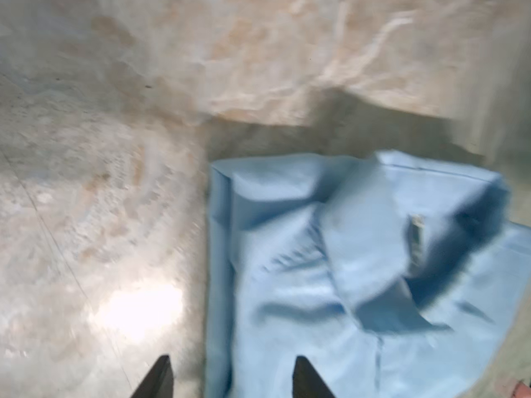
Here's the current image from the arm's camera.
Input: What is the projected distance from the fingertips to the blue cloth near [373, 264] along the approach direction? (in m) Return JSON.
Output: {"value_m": 0.063}
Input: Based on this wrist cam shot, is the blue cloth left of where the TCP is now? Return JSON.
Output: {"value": false}
